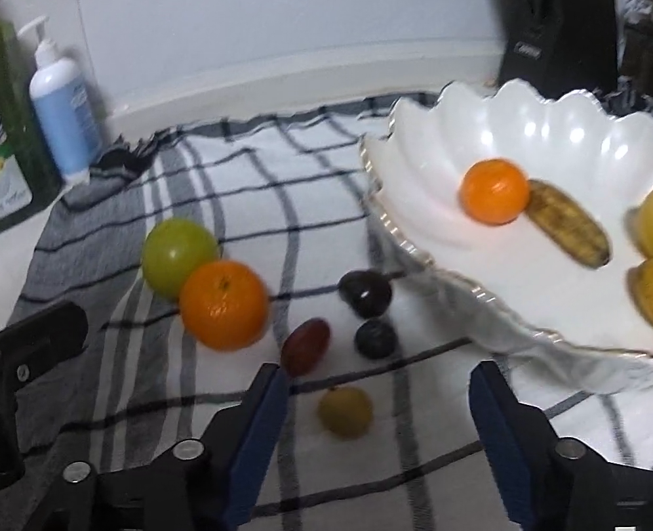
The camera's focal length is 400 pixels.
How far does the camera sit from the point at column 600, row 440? approximately 145mm
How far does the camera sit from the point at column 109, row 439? approximately 174mm
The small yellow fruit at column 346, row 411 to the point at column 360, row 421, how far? approximately 8mm
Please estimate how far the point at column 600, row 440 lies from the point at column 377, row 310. approximately 133mm
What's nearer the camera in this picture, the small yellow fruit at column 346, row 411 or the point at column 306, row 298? the small yellow fruit at column 346, row 411
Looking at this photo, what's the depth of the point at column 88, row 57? approximately 356mm
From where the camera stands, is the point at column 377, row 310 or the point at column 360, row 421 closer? the point at column 360, row 421
